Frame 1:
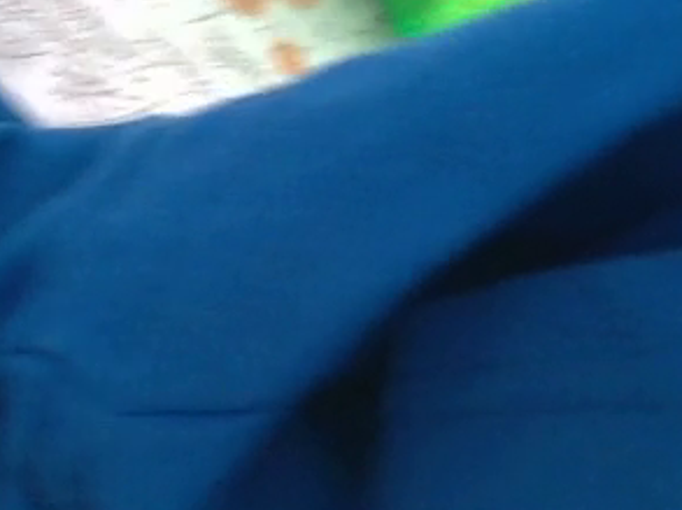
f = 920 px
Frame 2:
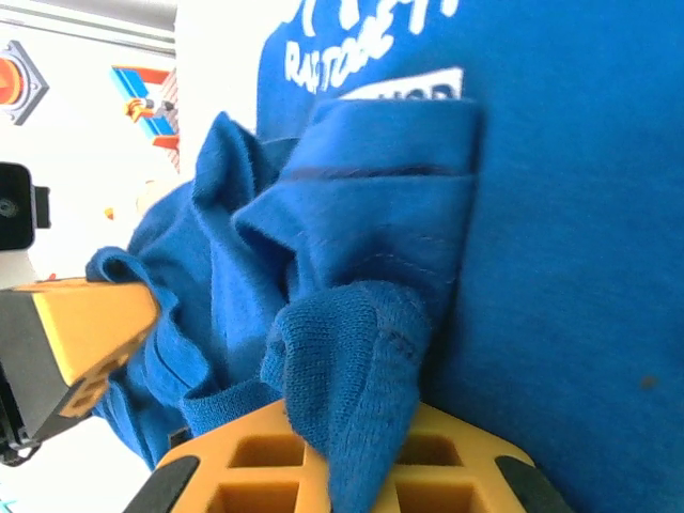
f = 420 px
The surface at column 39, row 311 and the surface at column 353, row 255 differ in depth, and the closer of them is the surface at column 353, row 255.
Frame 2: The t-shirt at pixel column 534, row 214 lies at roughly 6.6 cm from the camera.
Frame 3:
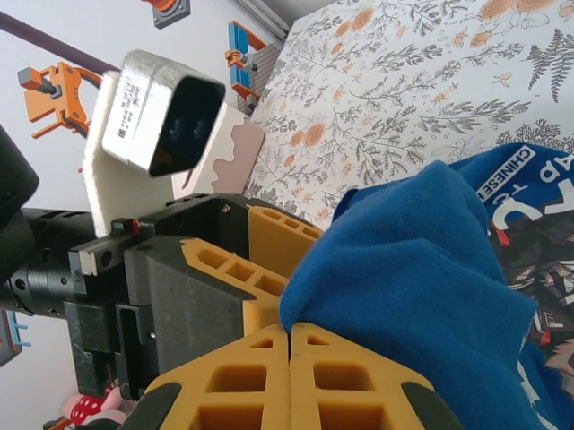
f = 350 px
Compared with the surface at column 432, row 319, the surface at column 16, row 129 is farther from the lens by 46.9 cm.
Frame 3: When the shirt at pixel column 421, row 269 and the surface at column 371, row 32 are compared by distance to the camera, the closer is the shirt at pixel column 421, row 269.
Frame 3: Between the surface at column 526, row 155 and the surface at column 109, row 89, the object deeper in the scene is the surface at column 526, row 155.
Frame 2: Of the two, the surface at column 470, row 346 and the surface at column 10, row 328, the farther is the surface at column 10, row 328.
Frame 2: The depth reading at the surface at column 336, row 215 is 7.7 cm.
